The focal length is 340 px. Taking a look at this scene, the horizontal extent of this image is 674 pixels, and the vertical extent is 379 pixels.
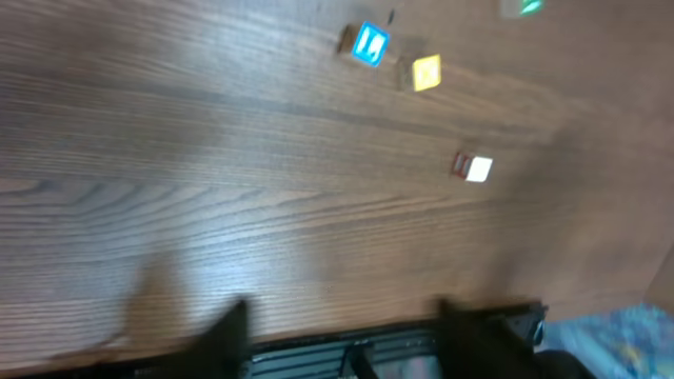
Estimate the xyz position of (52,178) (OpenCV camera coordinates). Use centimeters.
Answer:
(-23.9, -1.0, 28.3)

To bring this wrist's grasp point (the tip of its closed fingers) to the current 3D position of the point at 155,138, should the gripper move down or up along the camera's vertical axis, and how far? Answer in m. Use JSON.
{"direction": "up", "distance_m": 0.080}

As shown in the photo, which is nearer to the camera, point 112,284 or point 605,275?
point 112,284

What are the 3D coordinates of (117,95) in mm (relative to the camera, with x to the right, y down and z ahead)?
(-183, -79, 280)

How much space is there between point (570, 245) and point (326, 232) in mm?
494

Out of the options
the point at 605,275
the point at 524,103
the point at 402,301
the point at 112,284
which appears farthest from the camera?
the point at 605,275

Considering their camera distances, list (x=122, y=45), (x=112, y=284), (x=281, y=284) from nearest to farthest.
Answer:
(x=122, y=45) → (x=112, y=284) → (x=281, y=284)

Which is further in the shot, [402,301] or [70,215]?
[402,301]

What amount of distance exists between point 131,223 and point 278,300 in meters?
0.188

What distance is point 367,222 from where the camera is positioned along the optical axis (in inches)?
16.83

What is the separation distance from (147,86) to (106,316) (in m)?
0.235

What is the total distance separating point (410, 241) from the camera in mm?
467

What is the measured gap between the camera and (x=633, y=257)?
2.434ft

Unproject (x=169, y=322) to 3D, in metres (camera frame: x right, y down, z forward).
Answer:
(-0.186, 0.145, 0.373)

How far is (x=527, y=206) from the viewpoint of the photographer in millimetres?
537

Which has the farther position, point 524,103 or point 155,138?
point 524,103

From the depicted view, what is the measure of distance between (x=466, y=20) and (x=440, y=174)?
7.13 inches

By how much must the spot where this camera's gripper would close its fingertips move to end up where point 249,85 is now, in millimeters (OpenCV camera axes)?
(-82, -131, 222)

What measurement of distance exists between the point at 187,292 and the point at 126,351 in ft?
0.297

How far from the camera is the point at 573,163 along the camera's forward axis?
543 mm

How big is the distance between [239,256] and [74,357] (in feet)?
0.626

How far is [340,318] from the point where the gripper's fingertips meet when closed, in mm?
400

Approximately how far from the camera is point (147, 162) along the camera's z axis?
1.007 feet

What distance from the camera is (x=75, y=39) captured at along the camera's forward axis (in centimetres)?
25.7

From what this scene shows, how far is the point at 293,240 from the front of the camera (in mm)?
395

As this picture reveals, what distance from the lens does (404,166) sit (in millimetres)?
419

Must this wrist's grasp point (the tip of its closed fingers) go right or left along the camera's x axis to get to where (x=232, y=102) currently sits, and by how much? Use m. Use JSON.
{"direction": "left", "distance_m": 0.097}
